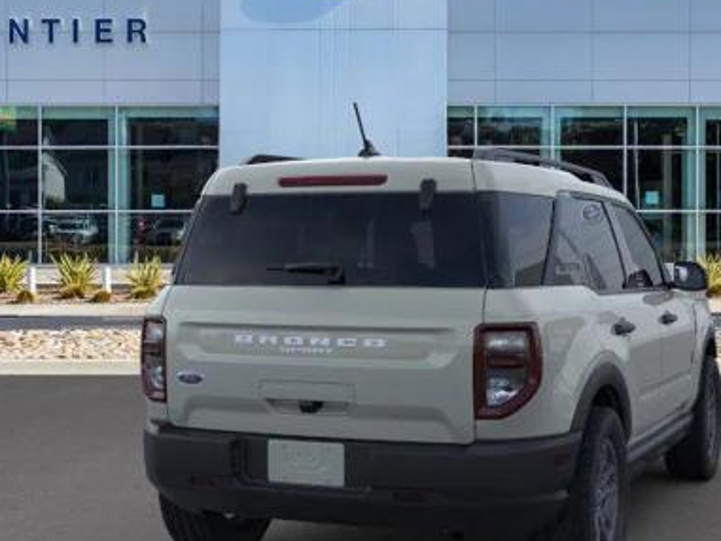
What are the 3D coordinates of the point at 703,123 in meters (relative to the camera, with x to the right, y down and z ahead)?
(8.73, -3.74, 28.91)

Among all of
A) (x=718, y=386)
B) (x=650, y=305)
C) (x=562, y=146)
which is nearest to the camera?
(x=650, y=305)

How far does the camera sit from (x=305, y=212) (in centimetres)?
494

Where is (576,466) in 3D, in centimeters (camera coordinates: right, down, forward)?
(89, 81, 473)

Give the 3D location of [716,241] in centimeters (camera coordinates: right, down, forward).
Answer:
(913, -75, 2917)

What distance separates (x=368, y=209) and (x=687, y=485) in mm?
3534

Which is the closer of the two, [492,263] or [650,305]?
[492,263]

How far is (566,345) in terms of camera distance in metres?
4.69

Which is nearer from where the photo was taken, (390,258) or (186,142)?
(390,258)

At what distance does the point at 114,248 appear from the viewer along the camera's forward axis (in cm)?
2986

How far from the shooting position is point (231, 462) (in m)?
4.80

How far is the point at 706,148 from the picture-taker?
28964 millimetres

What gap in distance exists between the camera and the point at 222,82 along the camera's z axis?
2795 centimetres

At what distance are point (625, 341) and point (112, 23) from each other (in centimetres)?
2559

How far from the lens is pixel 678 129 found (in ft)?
95.0

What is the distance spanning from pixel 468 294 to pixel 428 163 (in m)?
0.61

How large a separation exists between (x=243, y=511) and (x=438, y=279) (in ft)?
4.19

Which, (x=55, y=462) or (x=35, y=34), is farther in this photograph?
(x=35, y=34)

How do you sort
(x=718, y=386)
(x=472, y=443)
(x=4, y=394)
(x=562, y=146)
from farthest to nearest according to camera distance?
(x=562, y=146) → (x=4, y=394) → (x=718, y=386) → (x=472, y=443)

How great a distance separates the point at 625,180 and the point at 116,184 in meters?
13.1

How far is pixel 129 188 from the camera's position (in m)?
29.8

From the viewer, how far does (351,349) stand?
4621 millimetres

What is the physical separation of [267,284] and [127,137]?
25.6 metres
